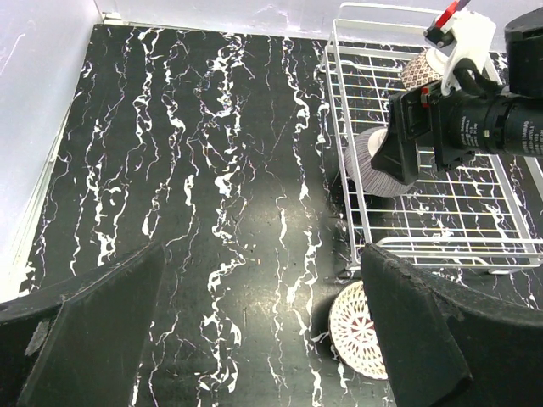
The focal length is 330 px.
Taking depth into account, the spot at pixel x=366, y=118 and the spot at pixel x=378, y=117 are 25 millimetres apart.
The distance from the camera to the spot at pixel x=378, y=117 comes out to 605 millimetres.
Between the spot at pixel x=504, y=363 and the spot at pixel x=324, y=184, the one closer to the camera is the spot at pixel x=504, y=363.
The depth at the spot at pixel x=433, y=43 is 327 millimetres.
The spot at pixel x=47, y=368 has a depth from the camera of 64 millimetres.
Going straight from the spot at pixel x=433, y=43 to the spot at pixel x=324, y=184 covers 253 millimetres.
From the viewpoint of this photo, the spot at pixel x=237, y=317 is 434 millimetres away.
